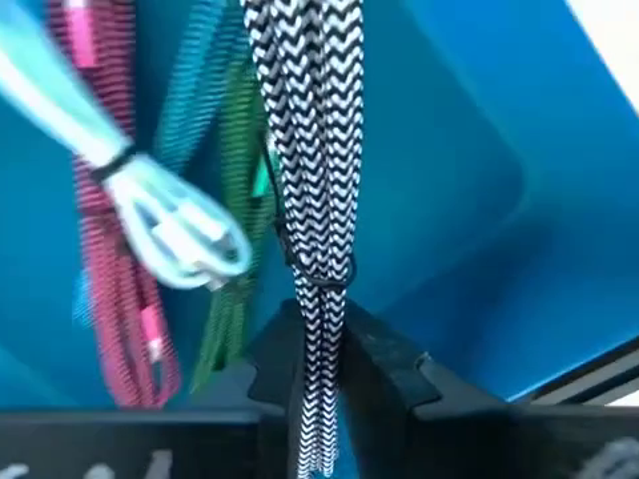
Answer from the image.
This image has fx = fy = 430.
The Euclidean distance from the gripper fingertips to the blue bin @ (531, 238) is 3.8 inches.
